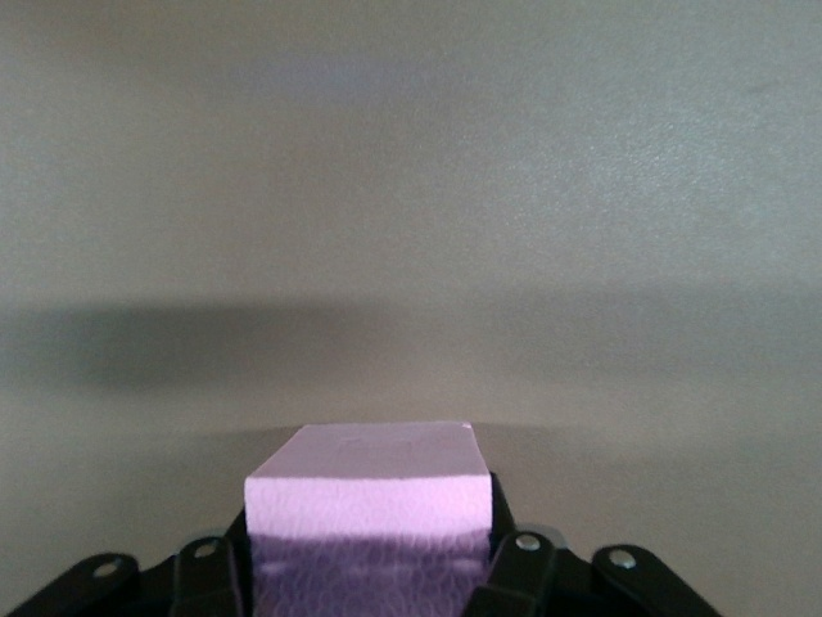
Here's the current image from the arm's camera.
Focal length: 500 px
In the wrist image, what vertical offset does the lilac block @ column 370, row 478 have from the end effector's pointing axis, in cm? -> Up: 2.7 centimeters.
